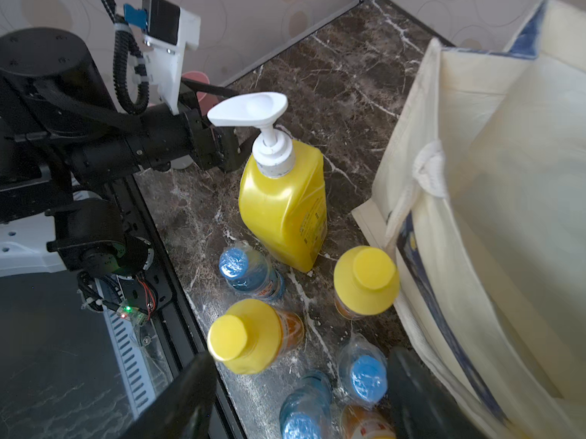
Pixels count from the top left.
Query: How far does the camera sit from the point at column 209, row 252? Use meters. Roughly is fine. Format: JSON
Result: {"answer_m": 0.45}
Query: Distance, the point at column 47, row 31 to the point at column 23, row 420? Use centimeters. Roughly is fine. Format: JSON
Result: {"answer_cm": 51}
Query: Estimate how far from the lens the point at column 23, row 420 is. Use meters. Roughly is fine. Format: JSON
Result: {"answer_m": 0.40}
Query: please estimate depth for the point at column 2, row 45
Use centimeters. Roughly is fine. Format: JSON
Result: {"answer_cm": 18}
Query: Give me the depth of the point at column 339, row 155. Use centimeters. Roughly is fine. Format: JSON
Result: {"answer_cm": 49}
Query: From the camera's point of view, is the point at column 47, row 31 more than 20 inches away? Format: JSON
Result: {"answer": false}
